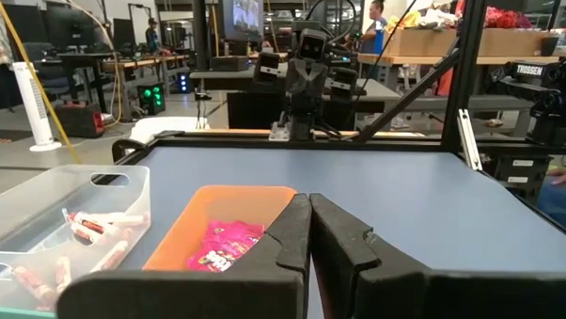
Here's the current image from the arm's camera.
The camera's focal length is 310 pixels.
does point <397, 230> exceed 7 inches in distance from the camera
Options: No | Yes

Yes

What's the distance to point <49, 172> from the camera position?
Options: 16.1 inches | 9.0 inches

16.1 inches

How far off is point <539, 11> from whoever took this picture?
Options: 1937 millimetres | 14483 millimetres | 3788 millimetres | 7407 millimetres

3788 millimetres

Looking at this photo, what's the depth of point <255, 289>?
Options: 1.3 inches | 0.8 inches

1.3 inches

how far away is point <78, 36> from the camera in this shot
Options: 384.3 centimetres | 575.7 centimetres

384.3 centimetres

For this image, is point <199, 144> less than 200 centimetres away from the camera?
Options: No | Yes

Yes

